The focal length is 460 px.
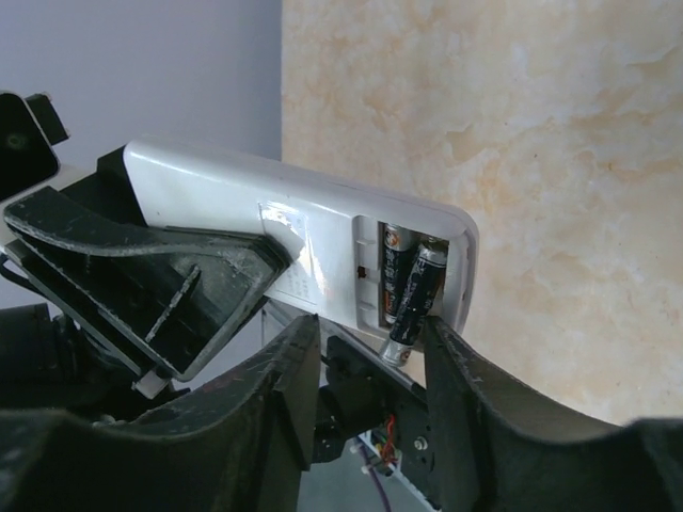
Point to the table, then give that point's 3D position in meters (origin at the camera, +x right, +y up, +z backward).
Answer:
(623, 160), at (0.172, 0.058, -0.266)

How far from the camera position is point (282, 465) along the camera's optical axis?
87mm

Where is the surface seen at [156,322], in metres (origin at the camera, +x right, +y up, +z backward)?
(-0.073, -0.027, -0.191)

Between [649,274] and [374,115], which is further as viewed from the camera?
[374,115]

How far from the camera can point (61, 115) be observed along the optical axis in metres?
0.549

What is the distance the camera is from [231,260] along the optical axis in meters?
0.159

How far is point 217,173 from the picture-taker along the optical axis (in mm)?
153

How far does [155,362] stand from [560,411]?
0.576 feet

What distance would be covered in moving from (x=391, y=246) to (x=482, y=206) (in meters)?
0.252

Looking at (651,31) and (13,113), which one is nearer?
(13,113)

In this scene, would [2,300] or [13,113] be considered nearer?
[13,113]

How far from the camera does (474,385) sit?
0.278 feet

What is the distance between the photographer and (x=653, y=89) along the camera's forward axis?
0.809ft

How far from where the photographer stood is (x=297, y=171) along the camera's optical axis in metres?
0.148

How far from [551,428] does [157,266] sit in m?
0.161

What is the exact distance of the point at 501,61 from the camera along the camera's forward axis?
0.329 metres

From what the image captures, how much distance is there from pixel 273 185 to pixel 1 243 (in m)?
0.141

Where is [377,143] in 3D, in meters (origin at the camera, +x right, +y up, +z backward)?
(0.037, 0.114, -0.466)
